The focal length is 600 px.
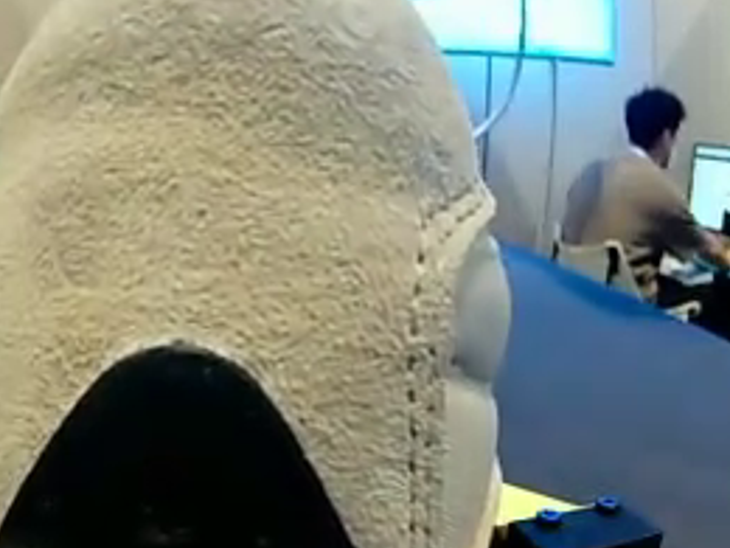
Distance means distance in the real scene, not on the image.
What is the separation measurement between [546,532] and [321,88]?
0.222 feet

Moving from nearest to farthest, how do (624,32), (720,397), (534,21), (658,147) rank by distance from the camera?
(720,397) < (534,21) < (658,147) < (624,32)

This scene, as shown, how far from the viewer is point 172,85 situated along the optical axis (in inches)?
1.99

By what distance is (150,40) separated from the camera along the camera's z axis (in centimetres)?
5.0

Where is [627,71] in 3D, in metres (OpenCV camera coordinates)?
(1.110, -0.786, 2.167)

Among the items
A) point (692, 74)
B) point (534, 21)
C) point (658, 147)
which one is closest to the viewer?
point (534, 21)

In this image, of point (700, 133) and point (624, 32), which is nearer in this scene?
point (624, 32)

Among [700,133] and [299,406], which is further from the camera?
[700,133]

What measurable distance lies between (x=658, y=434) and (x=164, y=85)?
0.244m

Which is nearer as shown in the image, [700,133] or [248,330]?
[248,330]

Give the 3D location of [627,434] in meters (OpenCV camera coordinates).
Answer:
(0.112, 0.065, 0.225)

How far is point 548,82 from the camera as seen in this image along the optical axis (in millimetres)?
2032

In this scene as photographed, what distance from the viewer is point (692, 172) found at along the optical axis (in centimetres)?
239.8

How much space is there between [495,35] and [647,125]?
0.641 meters

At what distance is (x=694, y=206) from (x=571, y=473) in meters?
2.664

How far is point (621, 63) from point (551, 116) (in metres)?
0.467

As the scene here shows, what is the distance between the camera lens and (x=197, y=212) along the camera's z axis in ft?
0.166

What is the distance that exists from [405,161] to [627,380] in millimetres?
274

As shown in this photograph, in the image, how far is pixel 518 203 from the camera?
7.156 feet

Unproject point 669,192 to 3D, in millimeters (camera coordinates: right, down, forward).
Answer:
(1067, -259, 1848)

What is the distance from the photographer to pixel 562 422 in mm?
234

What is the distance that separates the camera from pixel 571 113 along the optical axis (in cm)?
209.0

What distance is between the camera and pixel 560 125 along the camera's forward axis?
6.822 ft
